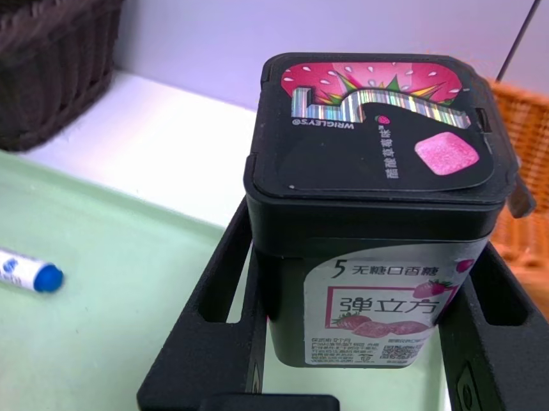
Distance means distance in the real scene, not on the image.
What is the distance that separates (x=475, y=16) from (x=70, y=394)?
1.108ft

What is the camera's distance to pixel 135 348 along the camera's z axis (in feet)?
0.713

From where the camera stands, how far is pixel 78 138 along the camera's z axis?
0.347 meters

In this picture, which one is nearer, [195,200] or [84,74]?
[195,200]

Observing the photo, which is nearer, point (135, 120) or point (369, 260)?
point (369, 260)

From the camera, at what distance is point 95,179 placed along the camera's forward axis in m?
0.314

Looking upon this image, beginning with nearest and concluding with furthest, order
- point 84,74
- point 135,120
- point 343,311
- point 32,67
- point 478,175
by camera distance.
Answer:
point 478,175 < point 343,311 < point 32,67 < point 84,74 < point 135,120

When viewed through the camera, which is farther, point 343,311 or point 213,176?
point 213,176

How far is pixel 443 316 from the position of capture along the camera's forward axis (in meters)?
0.089

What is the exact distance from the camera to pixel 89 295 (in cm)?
23.8

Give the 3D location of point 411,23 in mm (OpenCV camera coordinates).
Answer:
(103, -136, 305)

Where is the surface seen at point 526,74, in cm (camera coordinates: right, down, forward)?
(18.8, -9.8, 29.5)

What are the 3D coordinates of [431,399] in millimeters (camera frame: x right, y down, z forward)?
(80, 100, 204)

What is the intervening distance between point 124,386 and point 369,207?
0.611 feet

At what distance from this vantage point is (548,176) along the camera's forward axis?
309 millimetres

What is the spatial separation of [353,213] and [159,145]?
311mm

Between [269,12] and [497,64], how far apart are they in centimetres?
18.4

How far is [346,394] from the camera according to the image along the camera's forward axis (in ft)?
0.679

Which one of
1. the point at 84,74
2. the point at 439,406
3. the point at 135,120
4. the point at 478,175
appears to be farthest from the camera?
the point at 135,120

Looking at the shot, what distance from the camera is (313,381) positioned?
211 mm

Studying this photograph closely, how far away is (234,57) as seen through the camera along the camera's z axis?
1.239 ft

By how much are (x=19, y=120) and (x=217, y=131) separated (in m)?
0.146
